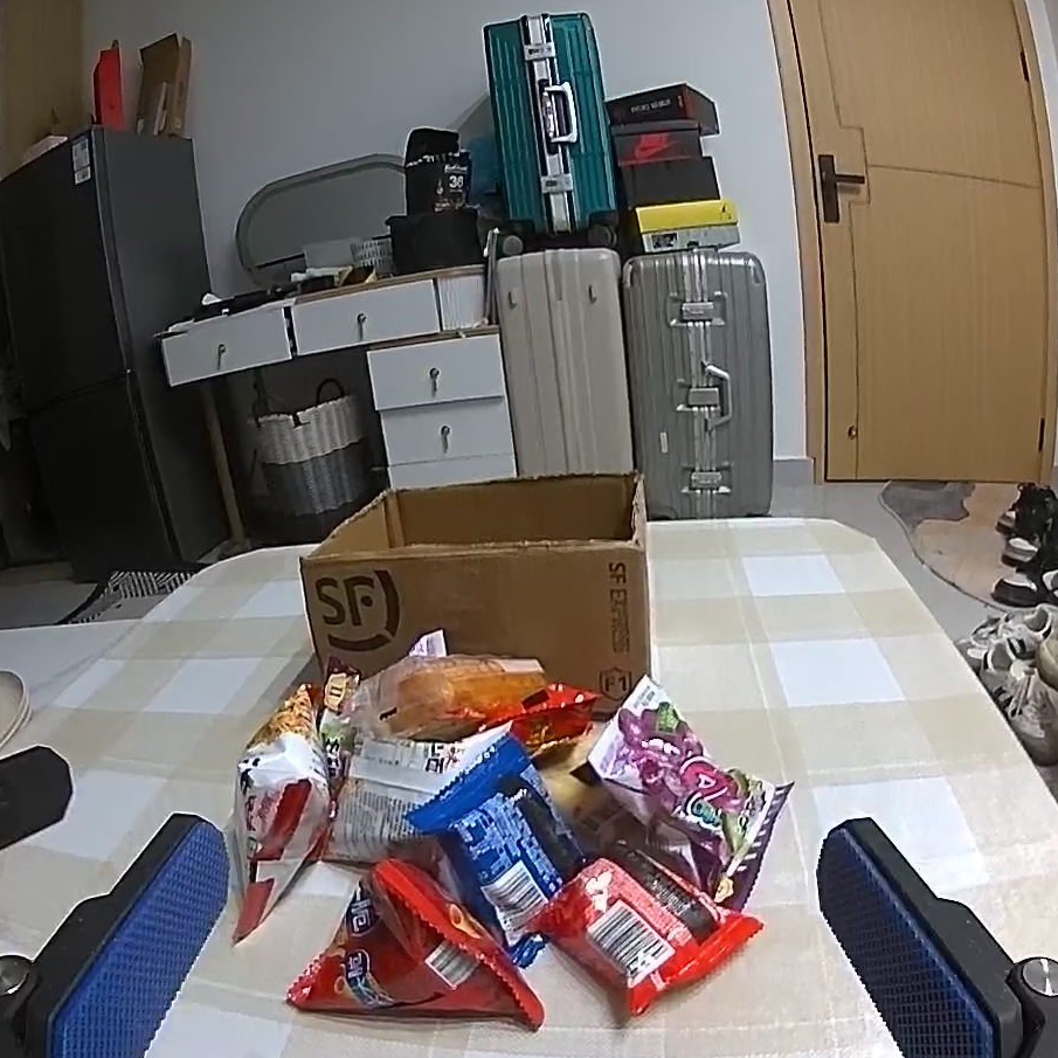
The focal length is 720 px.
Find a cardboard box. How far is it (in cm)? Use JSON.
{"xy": [519, 567], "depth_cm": 41.6}
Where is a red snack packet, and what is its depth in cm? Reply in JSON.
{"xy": [642, 931], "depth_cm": 26.5}
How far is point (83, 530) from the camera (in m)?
2.243
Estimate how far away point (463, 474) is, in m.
2.055
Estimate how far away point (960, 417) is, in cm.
229.0
